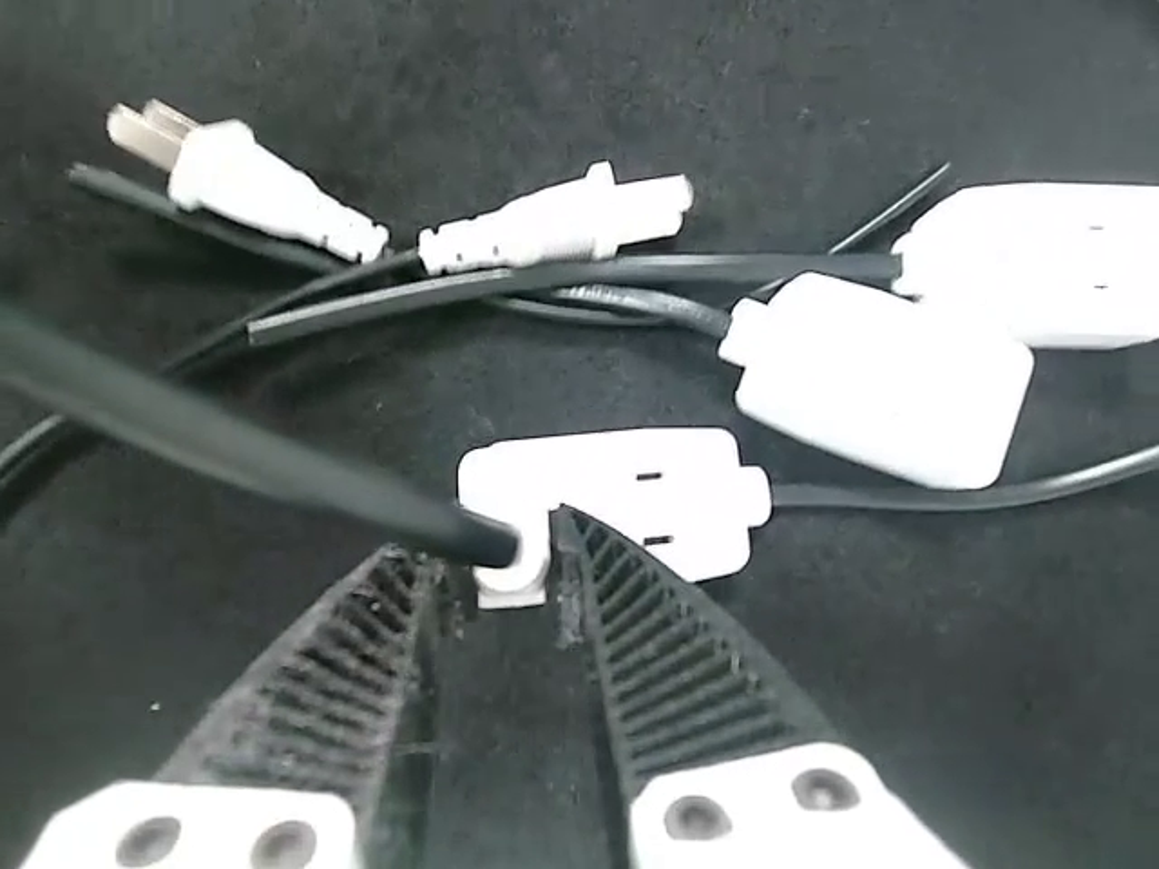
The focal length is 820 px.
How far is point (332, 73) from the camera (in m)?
0.176
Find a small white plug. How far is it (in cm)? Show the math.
Location: (585, 218)
Edge pixels: (429, 270), (687, 181)
Apparent size = sqrt((687 - 429)^2 + (270 - 181)^2) = 273 px
True size ≈ 5.5 cm
Depth = focal length * true size / apparent size = 820 * 5.5 / 273 = 16.5 cm
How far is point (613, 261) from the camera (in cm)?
17.0
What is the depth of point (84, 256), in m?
0.169
